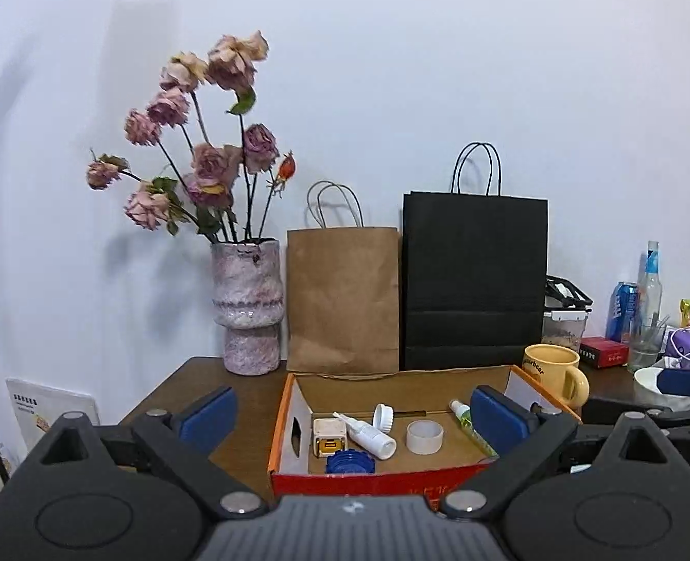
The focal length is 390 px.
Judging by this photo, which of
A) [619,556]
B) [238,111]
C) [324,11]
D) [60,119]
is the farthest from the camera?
[60,119]

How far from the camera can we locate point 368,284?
2.210 feet

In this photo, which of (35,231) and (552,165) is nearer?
(552,165)

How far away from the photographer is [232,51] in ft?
1.275

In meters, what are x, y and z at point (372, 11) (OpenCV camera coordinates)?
(0.052, -0.561, 0.657)

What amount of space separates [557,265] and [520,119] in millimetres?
313

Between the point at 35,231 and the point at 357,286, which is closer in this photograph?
the point at 357,286

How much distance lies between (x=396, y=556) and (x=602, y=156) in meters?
0.897

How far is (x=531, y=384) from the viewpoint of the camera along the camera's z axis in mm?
463

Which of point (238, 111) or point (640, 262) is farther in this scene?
point (640, 262)

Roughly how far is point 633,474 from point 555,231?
77.2 cm

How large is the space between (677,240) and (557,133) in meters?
0.435

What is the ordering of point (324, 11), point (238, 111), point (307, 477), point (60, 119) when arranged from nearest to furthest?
1. point (307, 477)
2. point (238, 111)
3. point (324, 11)
4. point (60, 119)

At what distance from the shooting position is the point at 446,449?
0.431 meters

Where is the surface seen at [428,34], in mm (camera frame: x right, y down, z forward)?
(166, -506, 660)

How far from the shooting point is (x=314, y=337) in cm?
69.8

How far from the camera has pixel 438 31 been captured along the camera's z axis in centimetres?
65.7

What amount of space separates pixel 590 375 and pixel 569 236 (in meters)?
0.292

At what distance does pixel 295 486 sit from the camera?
0.287m

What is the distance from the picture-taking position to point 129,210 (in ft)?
1.696

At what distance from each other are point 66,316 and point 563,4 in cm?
144.1

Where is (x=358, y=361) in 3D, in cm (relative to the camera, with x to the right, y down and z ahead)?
(2.4, 14.3, 67.2)

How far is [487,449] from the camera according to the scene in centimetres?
41.2
